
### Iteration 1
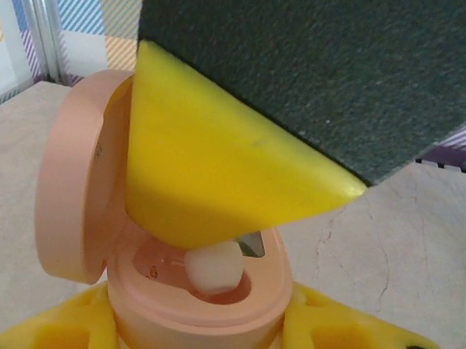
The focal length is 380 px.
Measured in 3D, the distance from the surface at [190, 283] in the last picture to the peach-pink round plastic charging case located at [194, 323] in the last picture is one centimetre.

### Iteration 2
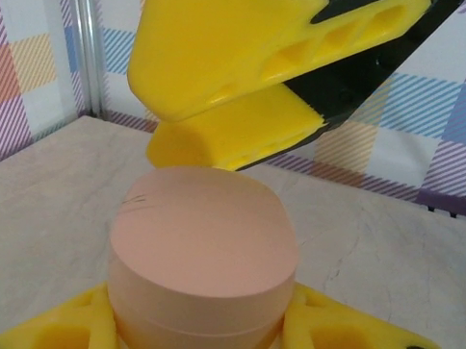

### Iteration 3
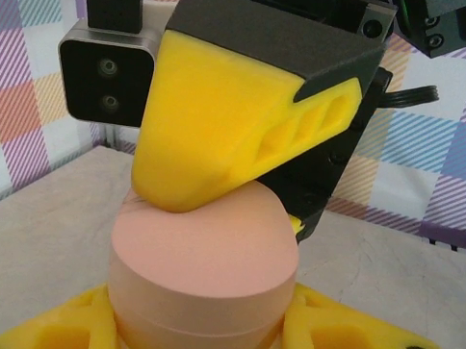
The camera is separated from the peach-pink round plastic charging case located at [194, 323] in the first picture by six centimetres.
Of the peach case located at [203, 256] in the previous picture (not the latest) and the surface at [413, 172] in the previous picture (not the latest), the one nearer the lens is the peach case located at [203, 256] in the previous picture (not the latest).
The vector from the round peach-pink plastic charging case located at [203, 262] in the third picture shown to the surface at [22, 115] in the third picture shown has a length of sixty-seven centimetres.
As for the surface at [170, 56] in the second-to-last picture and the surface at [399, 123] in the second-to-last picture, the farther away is the surface at [399, 123] in the second-to-last picture.
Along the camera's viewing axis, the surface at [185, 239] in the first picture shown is seven centimetres out.
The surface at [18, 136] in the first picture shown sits fifty-one centimetres from the camera.
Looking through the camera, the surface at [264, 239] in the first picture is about nine centimetres away.
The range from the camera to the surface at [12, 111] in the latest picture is sixty centimetres.
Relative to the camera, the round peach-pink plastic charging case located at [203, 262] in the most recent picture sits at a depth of seven centimetres.
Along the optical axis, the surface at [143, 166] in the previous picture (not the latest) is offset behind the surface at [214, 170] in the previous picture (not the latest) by fifty-one centimetres.
